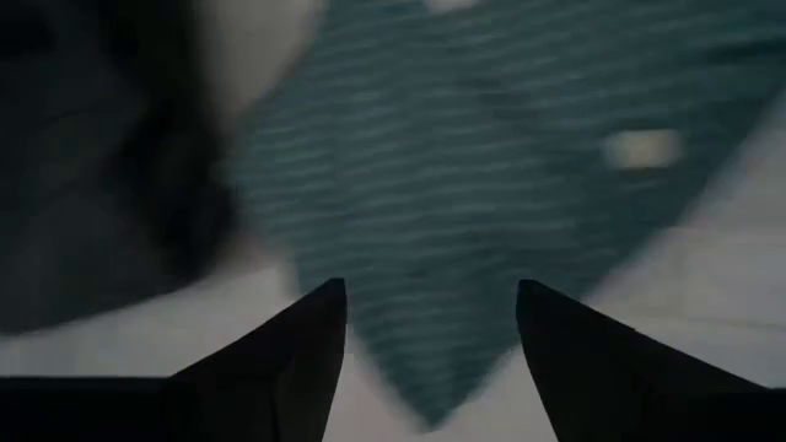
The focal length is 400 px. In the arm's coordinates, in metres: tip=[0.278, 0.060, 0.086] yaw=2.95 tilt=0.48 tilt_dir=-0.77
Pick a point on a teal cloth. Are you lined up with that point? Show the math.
Teal cloth: pixel (430, 182)
Where the gripper would land: (488, 245)
Offset right in the picture ≈ -0.029 m
Offset up in the picture ≈ 0.029 m
Picture right, in the arm's axes = (cos(yaw), sin(yaw)) = (cos(2.95), sin(2.95)) = (-0.982, 0.190)
Picture up, in the arm's axes = (-sin(yaw), cos(yaw)) = (-0.190, -0.982)
Move = offset right × picture right + offset up × picture up = -0.029 × (-0.982, 0.190) + 0.029 × (-0.190, -0.982) = (0.023, -0.034) m
New position = tip + move = (0.278, 0.060) + (0.023, -0.034) = (0.301, 0.026) m
Length of the move = √(0.023² + (-0.034)²) = 0.041 m
Lined up (within 0.02 m)? 0.041 ≥ 0.02, so no
